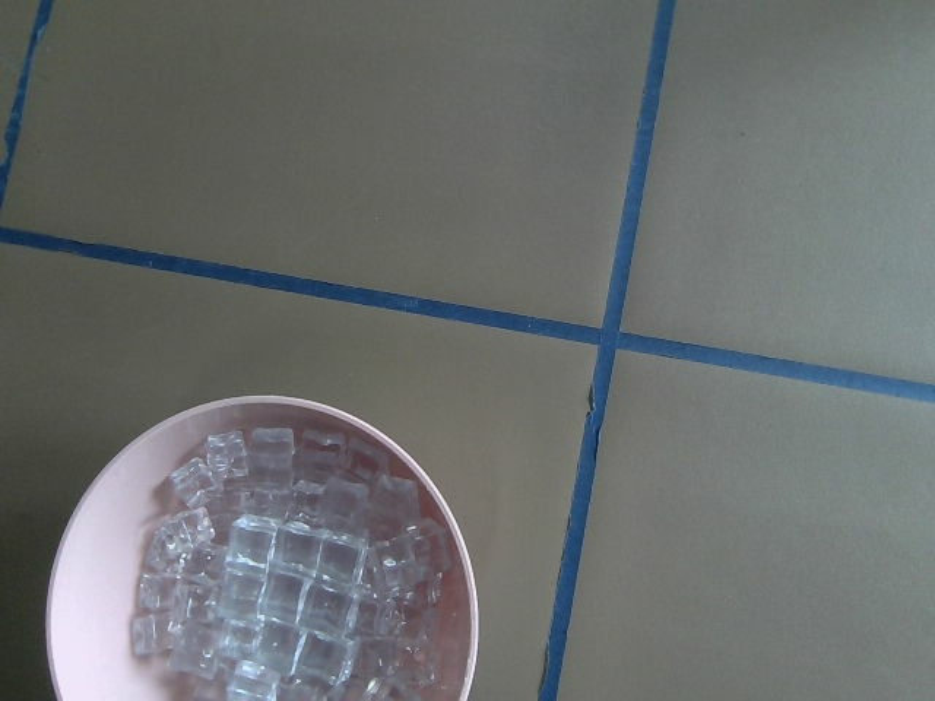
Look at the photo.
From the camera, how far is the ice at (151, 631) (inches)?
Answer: 13.9 in
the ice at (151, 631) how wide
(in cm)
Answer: 2.1 cm
